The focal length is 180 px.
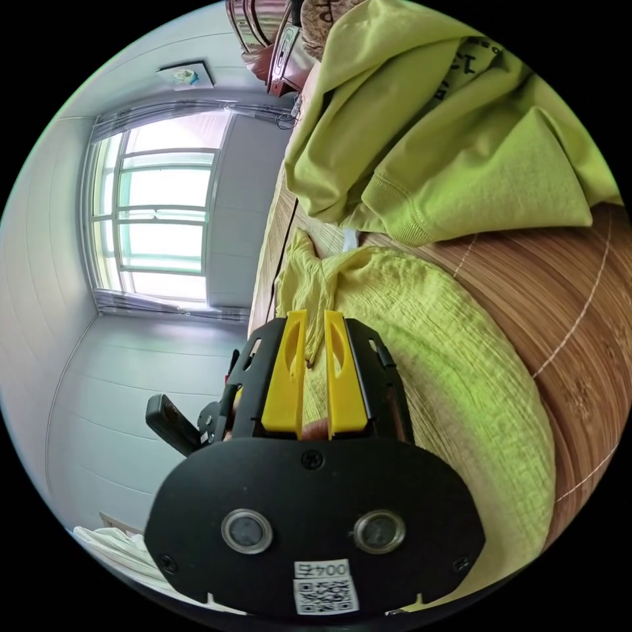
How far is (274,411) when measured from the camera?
64 millimetres

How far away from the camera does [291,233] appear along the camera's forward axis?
58.2 centimetres

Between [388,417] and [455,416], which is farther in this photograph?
[455,416]

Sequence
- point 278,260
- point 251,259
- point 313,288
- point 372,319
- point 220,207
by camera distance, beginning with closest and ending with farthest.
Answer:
point 372,319 < point 313,288 < point 278,260 < point 220,207 < point 251,259

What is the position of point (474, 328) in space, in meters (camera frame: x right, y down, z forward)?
(0.090, 0.004, 0.083)

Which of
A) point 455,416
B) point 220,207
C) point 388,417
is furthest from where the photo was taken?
point 220,207

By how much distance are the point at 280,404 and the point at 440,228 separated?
0.431 feet

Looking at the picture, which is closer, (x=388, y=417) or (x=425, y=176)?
(x=388, y=417)

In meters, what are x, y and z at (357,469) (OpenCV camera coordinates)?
(0.011, 0.042, 0.042)

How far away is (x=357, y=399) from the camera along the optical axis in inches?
2.68

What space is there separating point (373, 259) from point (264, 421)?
0.17 metres

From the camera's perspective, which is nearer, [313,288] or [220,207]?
[313,288]

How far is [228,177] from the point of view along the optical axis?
1697 millimetres

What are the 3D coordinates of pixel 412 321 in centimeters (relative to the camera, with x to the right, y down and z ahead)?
(7.0, 0.0, 12.6)

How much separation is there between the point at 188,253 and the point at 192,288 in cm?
64.9

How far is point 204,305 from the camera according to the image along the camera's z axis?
9.535 ft

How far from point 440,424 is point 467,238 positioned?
130mm

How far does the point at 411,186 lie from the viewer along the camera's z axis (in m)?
0.11

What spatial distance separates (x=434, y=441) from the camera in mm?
100

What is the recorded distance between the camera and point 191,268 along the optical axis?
96.25 inches

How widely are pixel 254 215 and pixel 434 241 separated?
260.5 centimetres

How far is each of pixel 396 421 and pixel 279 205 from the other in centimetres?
123.2

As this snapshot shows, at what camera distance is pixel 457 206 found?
7.2cm
